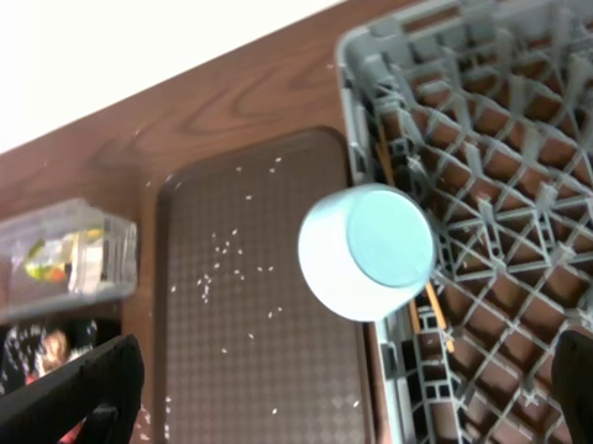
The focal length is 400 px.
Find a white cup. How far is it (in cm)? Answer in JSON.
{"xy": [366, 234], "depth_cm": 31.1}
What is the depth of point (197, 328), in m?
0.528
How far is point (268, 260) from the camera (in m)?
0.511
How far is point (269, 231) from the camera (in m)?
0.521
